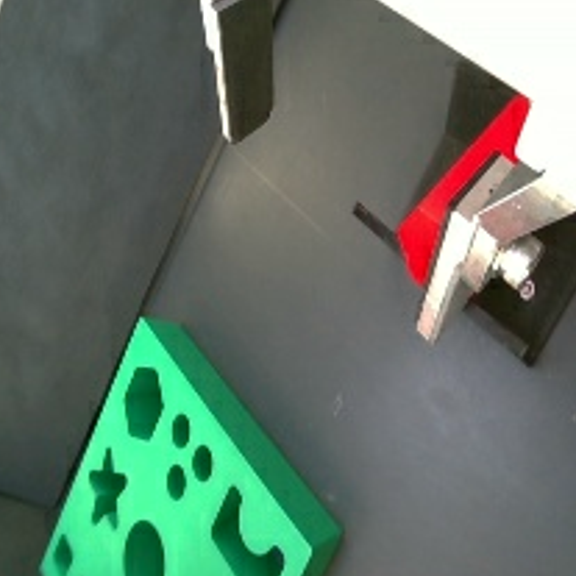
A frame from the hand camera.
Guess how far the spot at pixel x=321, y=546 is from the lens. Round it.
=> 30 centimetres
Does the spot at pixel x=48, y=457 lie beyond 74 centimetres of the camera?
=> no
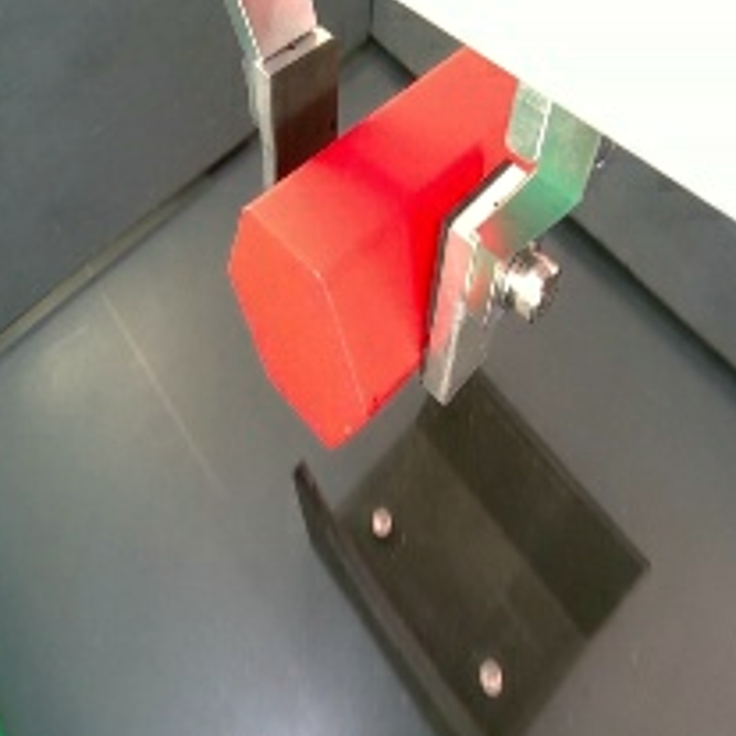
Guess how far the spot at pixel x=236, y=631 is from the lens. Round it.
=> 28 centimetres
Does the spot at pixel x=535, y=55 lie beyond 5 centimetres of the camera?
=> yes
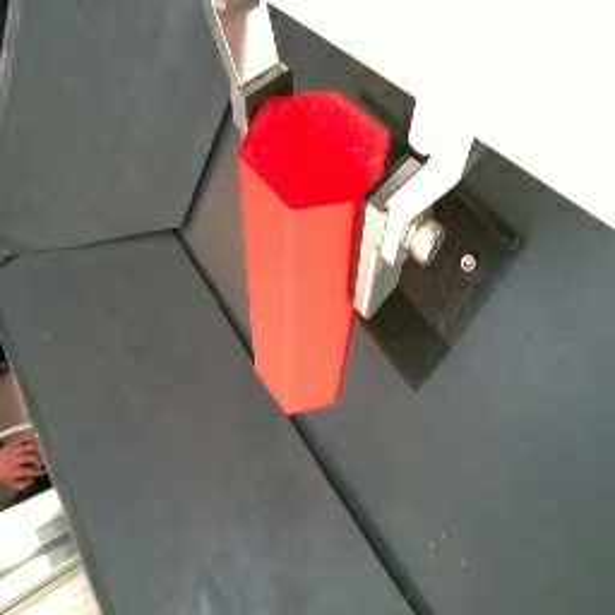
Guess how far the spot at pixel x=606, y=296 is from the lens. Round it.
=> 24 centimetres
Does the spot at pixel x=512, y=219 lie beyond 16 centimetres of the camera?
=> yes
